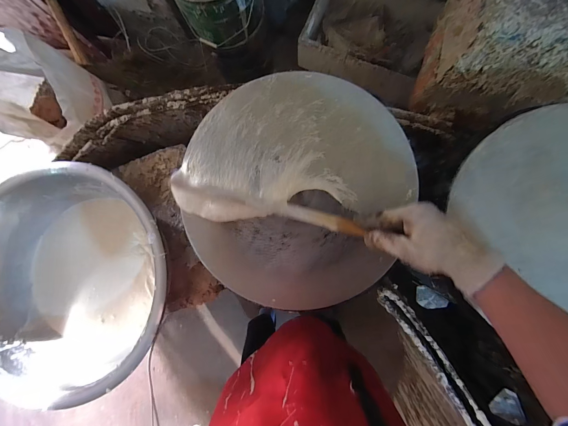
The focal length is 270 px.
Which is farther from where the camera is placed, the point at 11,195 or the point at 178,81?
the point at 178,81

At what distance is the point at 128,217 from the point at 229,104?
45.3cm

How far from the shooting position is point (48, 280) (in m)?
0.739

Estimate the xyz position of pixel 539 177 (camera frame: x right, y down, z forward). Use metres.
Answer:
(0.386, -0.054, 0.408)

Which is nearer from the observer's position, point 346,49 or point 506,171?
point 506,171

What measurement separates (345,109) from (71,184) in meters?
0.676

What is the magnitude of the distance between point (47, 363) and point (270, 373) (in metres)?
0.538

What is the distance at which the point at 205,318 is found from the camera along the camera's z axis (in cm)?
132.7

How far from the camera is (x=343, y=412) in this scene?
0.428m

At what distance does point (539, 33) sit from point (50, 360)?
1191 millimetres

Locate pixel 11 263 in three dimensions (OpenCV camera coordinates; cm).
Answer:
(-70.2, 12.9, 69.7)

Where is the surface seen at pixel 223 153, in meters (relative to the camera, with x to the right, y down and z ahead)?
(-0.100, -0.099, 0.449)

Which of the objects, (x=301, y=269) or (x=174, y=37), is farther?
(x=174, y=37)

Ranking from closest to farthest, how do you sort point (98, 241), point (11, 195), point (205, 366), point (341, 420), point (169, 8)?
point (341, 420)
point (11, 195)
point (98, 241)
point (169, 8)
point (205, 366)

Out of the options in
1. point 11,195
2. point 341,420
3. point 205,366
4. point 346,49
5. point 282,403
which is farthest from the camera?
point 205,366

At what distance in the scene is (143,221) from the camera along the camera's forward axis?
57.0cm

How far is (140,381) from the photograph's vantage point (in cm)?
133.5

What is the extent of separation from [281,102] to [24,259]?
0.796m

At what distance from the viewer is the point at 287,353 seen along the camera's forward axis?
59.8 cm

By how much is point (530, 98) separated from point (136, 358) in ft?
3.292

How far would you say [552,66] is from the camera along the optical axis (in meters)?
0.503

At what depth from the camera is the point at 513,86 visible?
1.888 ft

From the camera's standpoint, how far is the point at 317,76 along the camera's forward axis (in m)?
0.447
